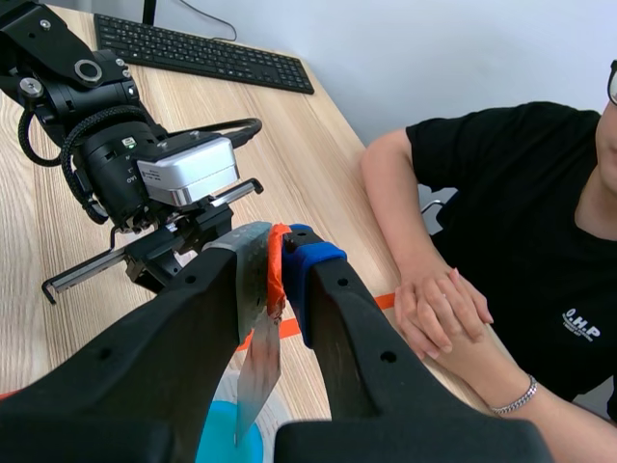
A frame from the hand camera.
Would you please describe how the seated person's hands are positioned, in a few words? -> One resting on the other
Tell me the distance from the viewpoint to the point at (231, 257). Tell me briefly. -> Maybe 10.0 cm.
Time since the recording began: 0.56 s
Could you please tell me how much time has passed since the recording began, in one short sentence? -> 0.56 s have passed since the recording began.
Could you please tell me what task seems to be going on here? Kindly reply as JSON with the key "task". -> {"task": "using a robot gripper to hold a thin, partly see-through item with an orange end above a table"}
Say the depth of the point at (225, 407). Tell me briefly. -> Roughly 32.5 cm.
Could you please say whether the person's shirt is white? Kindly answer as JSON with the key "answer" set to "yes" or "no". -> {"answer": "no"}
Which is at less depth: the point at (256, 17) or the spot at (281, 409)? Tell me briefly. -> Should be the spot at (281, 409).
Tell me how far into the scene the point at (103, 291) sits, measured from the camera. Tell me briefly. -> I'd estimate 37.8 cm.
